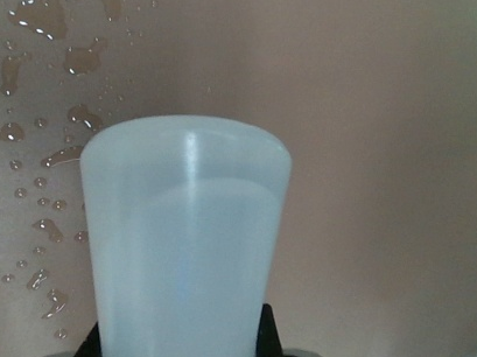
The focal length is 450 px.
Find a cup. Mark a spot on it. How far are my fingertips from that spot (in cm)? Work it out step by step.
Where the fingertips would meet: at (187, 324), depth ≈ 16.4 cm
Cup: at (184, 190), depth ≈ 12.0 cm
Forward = object depth - fingertip depth = 12.0 - 16.4 = -4.4 cm
Right of the fingertips ≈ 0.2 cm
Down from the fingertips ≈ -5.2 cm
Straight-line distance = √(forward² + right² + down²) = √((-4.4)² + 0.2² + (-5.2)²) = 6.8 cm
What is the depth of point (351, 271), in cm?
56.1
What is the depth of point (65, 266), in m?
0.387
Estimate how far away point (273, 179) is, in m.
0.137
